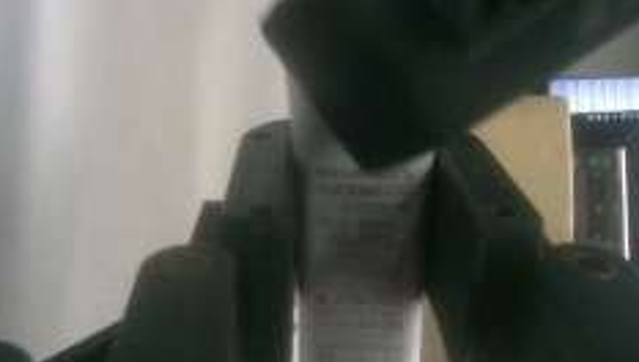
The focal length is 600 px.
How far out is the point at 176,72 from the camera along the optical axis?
15.9cm

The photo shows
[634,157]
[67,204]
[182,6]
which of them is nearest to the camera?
[67,204]

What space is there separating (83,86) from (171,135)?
0.04m

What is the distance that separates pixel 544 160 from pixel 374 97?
0.26 meters

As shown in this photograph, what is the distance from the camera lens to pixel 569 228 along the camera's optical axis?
29.9 centimetres

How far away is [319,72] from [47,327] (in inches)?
3.38

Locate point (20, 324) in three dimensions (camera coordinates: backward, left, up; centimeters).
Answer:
(-11.1, 5.5, -2.6)

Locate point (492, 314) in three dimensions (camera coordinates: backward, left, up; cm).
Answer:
(-7.5, -2.1, -1.6)

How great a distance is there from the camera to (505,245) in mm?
72

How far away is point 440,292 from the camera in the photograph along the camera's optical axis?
0.09 m

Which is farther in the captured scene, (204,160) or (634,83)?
(634,83)

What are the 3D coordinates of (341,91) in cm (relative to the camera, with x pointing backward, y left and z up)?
(-6.5, -0.2, 1.0)

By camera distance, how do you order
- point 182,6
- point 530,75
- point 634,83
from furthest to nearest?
point 634,83 > point 182,6 > point 530,75

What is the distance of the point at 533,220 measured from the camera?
0.07 m

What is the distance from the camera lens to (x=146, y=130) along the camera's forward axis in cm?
14.6

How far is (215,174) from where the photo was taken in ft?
0.60

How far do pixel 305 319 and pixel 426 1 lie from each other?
0.169ft

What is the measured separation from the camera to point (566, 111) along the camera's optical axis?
303 millimetres

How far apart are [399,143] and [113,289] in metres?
0.09

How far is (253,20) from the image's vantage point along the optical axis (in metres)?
0.21

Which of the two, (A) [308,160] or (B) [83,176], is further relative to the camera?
(B) [83,176]

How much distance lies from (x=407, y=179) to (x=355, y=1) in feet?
0.10

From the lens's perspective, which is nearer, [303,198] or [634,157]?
[303,198]
